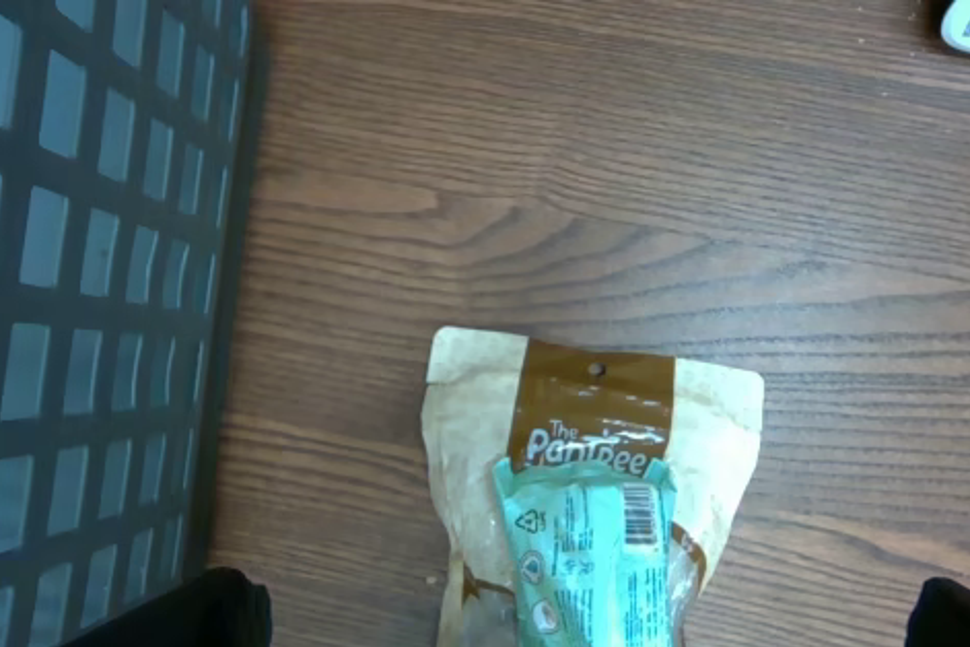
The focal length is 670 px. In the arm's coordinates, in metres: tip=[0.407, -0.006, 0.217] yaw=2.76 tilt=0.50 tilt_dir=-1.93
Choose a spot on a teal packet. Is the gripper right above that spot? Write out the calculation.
Teal packet: pixel (600, 598)
Spot straight below the gripper: (581, 472)
Gap right in the picture ≈ 0.008 m
Gap up in the picture ≈ -0.050 m
Picture right, in the arm's axes = (cos(yaw), sin(yaw)) = (cos(2.76), sin(2.76)) = (-0.928, 0.372)
Picture up, in the arm's axes = (-sin(yaw), cos(yaw)) = (-0.372, -0.928)
Move = gap right * picture right + gap up * picture up = 0.008 * (-0.928, 0.372) + (-0.050) * (-0.372, -0.928) = (0.011, 0.049) m
New position = tip + move = (0.407, -0.006) + (0.011, 0.049) = (0.418, 0.043) m
Length of the move = sqrt(0.011^2 + 0.049^2) = 0.050 m
Lined up (within 0.02 m)? 0.050 >= 0.02, so no
